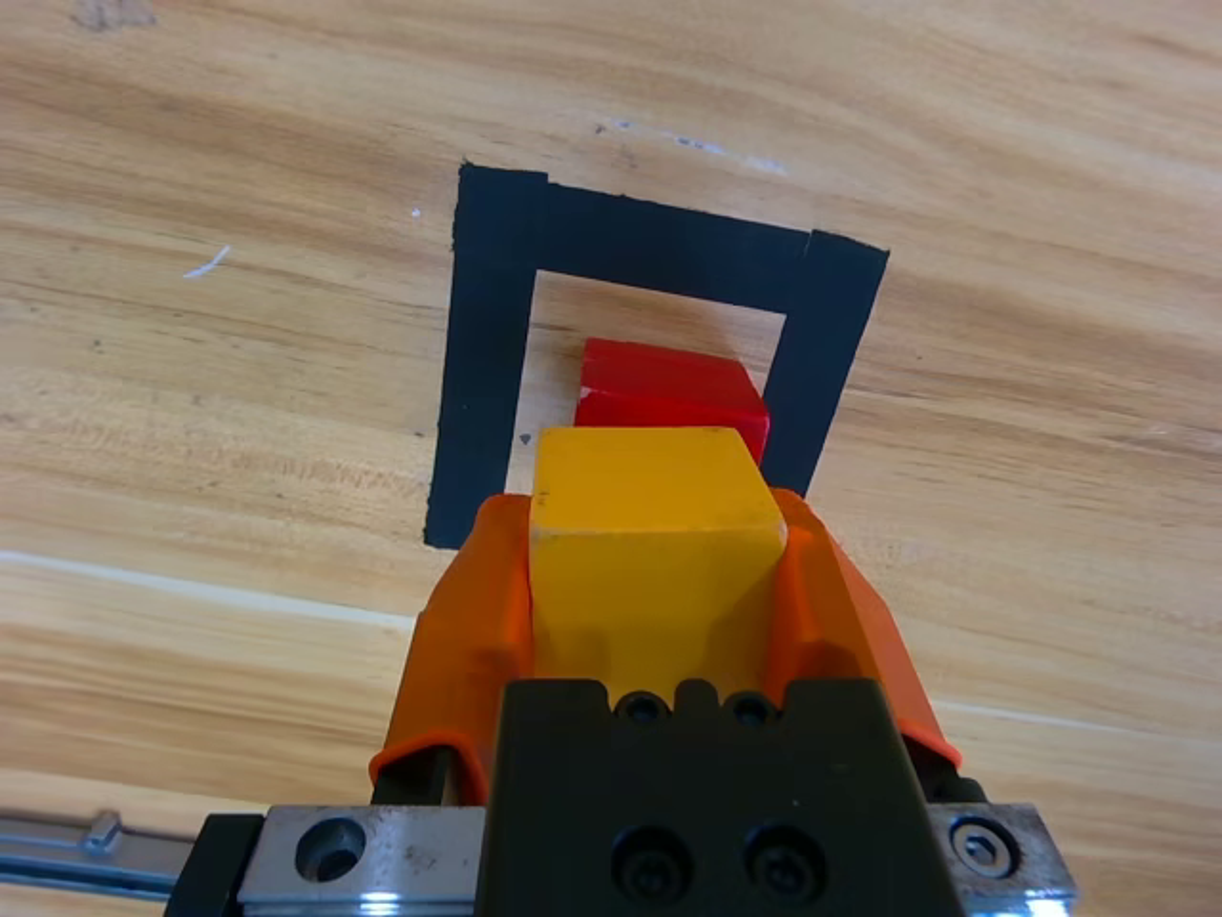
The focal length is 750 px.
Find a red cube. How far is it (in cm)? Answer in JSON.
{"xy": [671, 398], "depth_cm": 15.5}
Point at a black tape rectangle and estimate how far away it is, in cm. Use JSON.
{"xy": [482, 289], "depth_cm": 18.3}
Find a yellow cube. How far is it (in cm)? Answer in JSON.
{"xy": [655, 535], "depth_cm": 11.6}
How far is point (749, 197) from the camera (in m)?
0.173
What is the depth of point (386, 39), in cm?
16.0
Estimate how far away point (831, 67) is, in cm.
16.1
